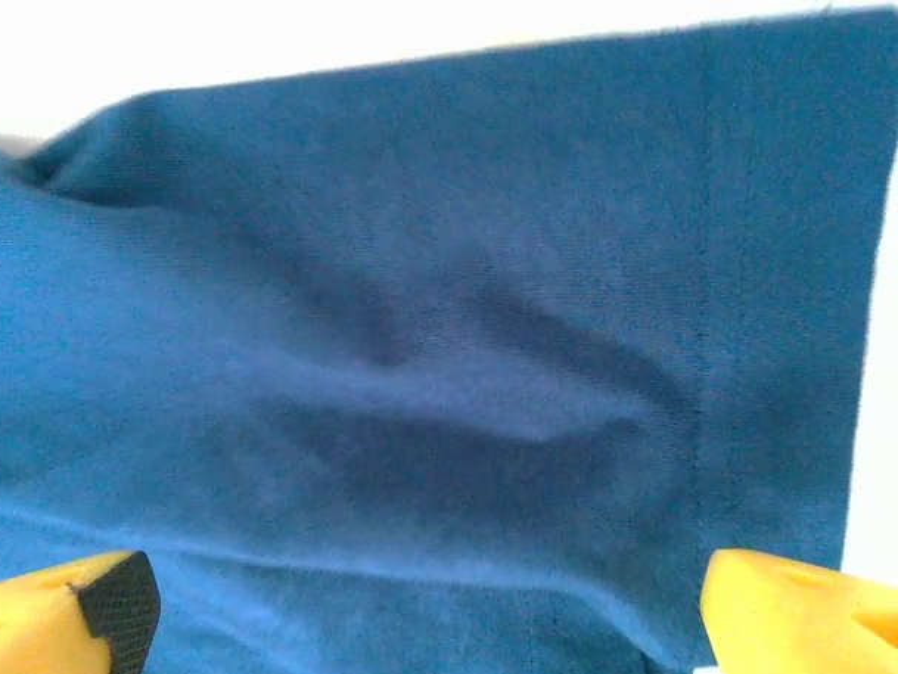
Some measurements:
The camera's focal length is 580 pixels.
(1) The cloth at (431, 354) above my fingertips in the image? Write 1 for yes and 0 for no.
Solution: 1
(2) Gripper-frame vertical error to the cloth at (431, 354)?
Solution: up by 2.3 cm
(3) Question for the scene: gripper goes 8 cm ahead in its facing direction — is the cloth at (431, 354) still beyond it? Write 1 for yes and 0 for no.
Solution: 0
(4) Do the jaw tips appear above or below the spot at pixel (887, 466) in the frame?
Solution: below
